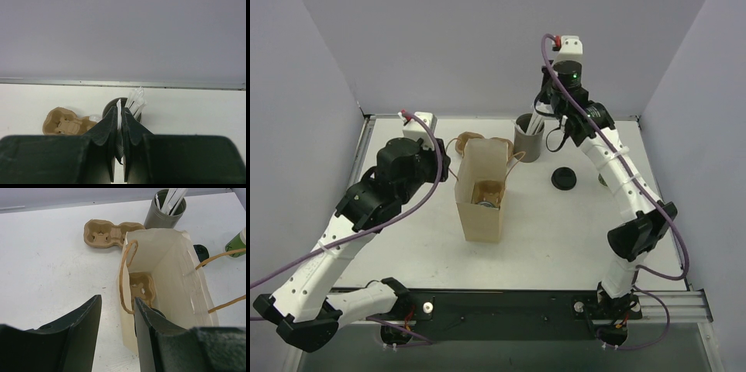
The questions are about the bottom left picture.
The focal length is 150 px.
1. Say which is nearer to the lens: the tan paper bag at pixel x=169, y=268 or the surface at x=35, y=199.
the tan paper bag at pixel x=169, y=268
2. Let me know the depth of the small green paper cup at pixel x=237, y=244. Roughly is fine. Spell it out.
fifty-three centimetres
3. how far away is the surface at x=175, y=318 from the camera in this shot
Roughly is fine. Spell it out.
thirty-seven centimetres
